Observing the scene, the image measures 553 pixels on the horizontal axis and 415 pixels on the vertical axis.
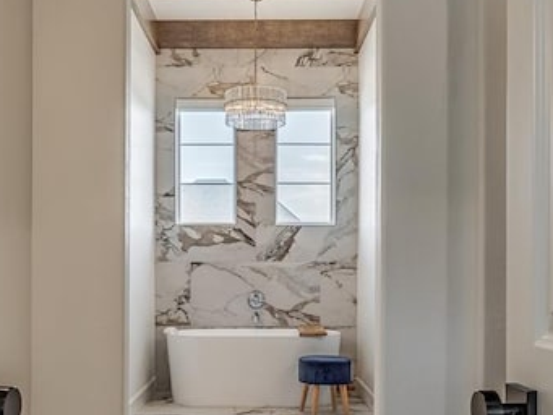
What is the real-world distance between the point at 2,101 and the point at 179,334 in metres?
4.32

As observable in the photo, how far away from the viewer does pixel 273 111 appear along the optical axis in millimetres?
6078

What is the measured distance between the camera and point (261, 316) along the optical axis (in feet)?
23.2

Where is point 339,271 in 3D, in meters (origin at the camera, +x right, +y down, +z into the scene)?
(0.58, 0.60, 7.14)

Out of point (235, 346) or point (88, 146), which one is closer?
point (88, 146)

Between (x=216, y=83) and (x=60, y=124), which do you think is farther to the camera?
(x=216, y=83)

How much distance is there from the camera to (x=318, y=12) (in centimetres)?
694

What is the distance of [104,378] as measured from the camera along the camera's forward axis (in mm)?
2564

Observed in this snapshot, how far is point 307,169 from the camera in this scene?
24.0 ft

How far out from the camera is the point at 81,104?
2.62m

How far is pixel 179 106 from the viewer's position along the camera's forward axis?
7301mm

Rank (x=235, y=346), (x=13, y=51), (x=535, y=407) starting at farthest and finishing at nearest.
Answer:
(x=235, y=346)
(x=13, y=51)
(x=535, y=407)

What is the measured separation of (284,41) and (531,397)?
251 inches

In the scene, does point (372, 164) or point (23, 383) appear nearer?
point (23, 383)

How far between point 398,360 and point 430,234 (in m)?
0.44

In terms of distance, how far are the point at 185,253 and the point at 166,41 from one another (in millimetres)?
1954

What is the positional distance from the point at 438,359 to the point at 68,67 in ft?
5.24

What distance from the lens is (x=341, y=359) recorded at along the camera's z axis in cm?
593

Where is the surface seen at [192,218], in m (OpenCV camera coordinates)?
(-0.80, 0.10, 7.26)

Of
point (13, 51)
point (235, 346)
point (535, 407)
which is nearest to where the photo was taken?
point (535, 407)

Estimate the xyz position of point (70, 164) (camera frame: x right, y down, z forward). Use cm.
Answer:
(-70, -14, 261)

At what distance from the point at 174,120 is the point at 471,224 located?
499cm

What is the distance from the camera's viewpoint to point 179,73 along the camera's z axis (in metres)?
7.32
